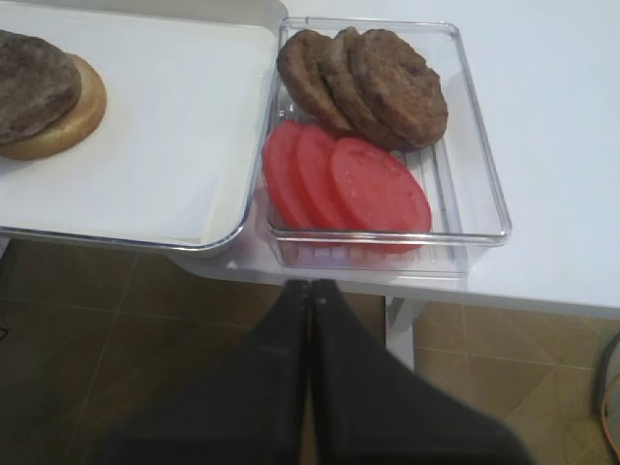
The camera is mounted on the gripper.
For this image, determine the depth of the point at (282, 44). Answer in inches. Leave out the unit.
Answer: 14.1
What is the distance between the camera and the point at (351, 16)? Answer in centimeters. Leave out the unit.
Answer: 43.8
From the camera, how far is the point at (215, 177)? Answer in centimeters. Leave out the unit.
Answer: 32.7
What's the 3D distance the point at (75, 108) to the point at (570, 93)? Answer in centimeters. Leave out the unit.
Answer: 38.3
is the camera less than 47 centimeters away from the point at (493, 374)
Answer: no
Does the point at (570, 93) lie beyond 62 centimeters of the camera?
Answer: no
